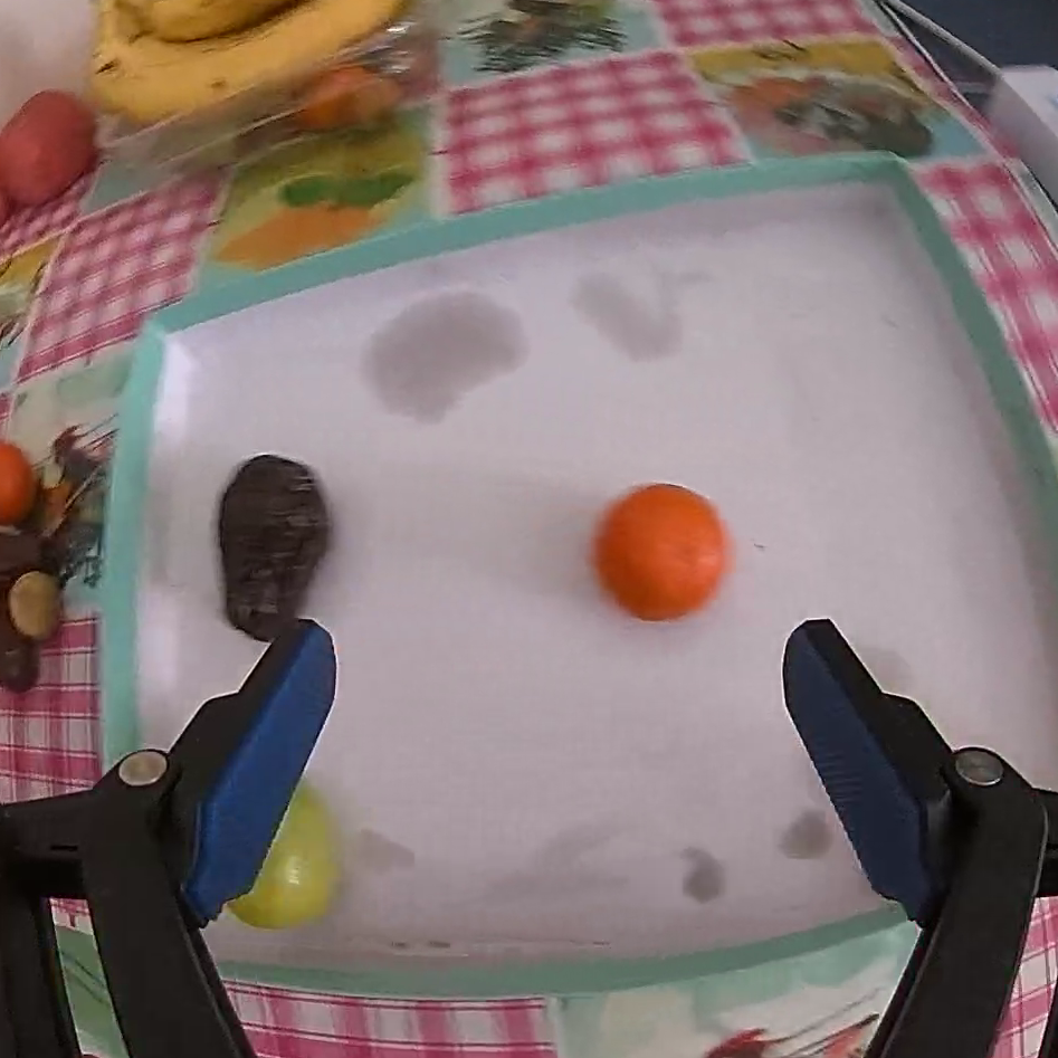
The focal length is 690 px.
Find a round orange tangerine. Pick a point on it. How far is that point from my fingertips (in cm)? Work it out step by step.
Where the fingertips would meet: at (560, 635), depth ≈ 12.9 cm
Round orange tangerine: at (660, 549), depth ≈ 17.0 cm
Ahead = object depth - fingertip depth = 17.0 - 12.9 = 4.1 cm
Right of the fingertips ≈ 2.6 cm
Down from the fingertips ≈ -1.1 cm
Distance = sqrt(ahead^2 + right^2 + down^2) = sqrt(4.1^2 + 2.6^2 + (-1.1)^2) = 5.0 cm
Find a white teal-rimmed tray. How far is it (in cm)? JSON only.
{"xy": [940, 249], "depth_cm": 20.4}
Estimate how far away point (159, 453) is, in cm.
23.1
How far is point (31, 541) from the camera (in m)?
0.228
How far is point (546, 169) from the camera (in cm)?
27.1
